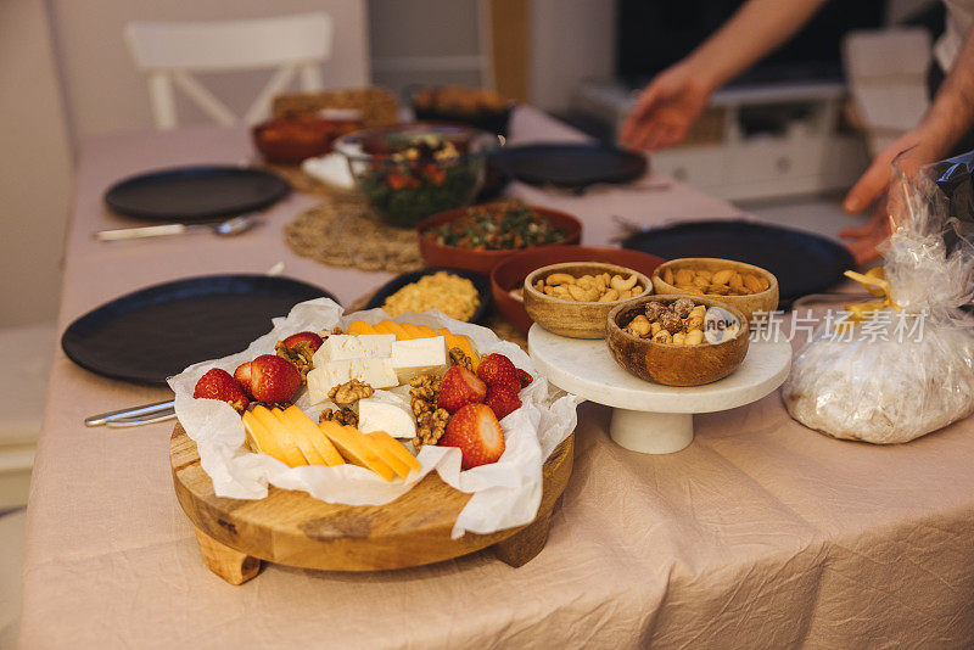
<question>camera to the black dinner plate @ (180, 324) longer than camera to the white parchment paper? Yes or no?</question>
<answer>Yes.</answer>
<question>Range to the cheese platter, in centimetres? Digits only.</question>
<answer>91.2</answer>
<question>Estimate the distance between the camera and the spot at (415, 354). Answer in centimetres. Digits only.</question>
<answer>99.6</answer>
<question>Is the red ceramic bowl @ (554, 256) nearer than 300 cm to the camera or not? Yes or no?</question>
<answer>Yes.</answer>
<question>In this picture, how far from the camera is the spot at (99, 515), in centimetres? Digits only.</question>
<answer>97.3</answer>
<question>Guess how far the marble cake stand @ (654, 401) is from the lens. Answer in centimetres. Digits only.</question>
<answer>96.0</answer>
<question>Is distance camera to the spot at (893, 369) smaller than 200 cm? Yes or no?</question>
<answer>Yes.</answer>
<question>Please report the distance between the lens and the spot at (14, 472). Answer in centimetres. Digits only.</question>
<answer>144.5</answer>
